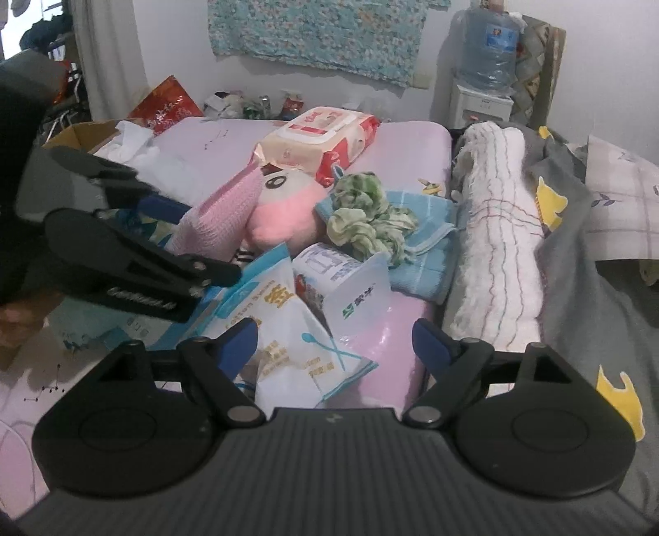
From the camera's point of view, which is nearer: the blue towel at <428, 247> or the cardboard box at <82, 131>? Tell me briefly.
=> The blue towel.
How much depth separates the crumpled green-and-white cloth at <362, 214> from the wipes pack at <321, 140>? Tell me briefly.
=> The wipes pack at <321, 140> is farther by 15.1 cm.
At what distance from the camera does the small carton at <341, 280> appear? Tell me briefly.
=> 22.7 cm, roughly.
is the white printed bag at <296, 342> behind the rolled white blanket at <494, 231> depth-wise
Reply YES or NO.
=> NO
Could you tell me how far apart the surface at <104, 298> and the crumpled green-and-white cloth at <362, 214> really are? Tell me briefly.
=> The distance is about 18.8 cm.
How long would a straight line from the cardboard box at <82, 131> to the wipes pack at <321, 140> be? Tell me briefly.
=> Just about 47.1 cm.
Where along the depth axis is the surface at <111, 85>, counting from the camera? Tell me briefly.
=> Depth: 118.1 cm.
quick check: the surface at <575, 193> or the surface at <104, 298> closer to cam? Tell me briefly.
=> The surface at <104, 298> is nearer.
